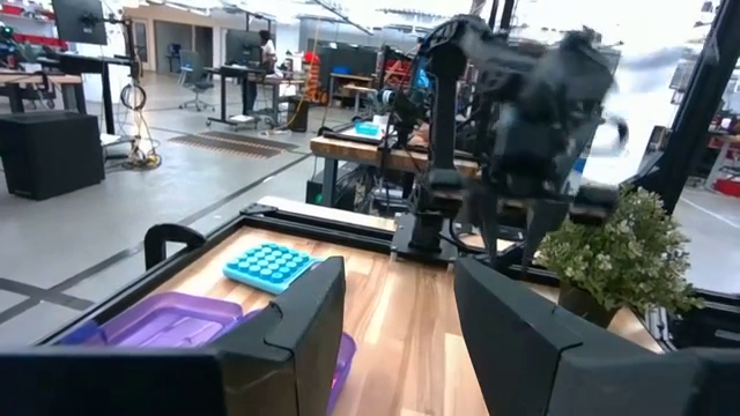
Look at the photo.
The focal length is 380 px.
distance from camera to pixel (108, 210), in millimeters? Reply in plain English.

The depth of pixel (108, 210) is 2724 mm.

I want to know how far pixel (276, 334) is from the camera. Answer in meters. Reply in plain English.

Relative to the camera, pixel (276, 334) sits at a depth of 0.061 m.

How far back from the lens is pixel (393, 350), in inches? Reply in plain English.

From where the picture was taken, pixel (393, 350) is about 18.6 in away.

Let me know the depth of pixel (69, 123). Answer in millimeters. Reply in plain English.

The range from the camera to pixel (69, 123) is 2829 mm.

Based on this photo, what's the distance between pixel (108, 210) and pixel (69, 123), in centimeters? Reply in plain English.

Between pixel (108, 210) and pixel (69, 123), the distance is 77.4 cm.

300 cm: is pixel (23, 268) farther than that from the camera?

no

